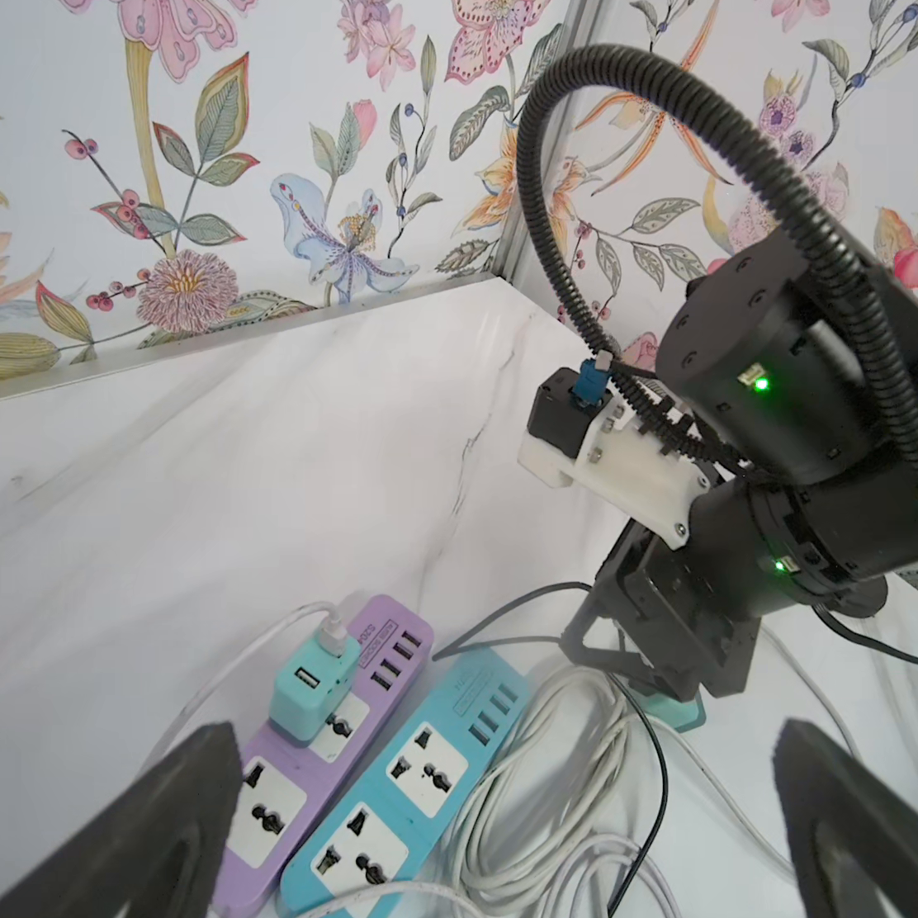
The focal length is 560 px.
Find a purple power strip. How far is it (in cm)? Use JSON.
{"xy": [294, 779], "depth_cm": 27.3}
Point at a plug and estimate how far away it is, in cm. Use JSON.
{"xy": [315, 676], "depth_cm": 26.9}
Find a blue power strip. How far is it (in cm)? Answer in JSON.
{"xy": [371, 844], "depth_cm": 26.2}
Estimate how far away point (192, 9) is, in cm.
39.9
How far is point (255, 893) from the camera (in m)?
0.238
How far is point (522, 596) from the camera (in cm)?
42.9
